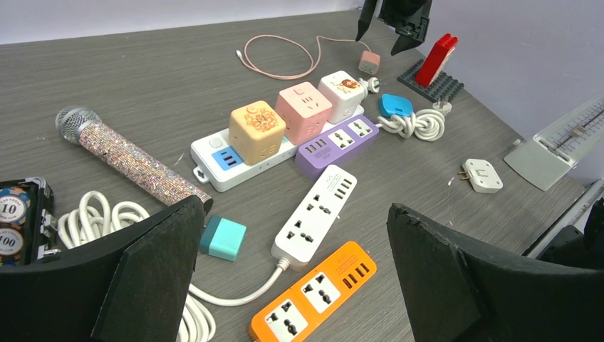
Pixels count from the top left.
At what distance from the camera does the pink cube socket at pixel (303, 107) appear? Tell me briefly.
Its depth is about 42.7 centimeters.

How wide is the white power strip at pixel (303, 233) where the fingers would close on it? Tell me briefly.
Something like 4.8 centimeters.

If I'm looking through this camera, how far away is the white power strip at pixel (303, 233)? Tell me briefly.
Depth: 37.6 centimeters.

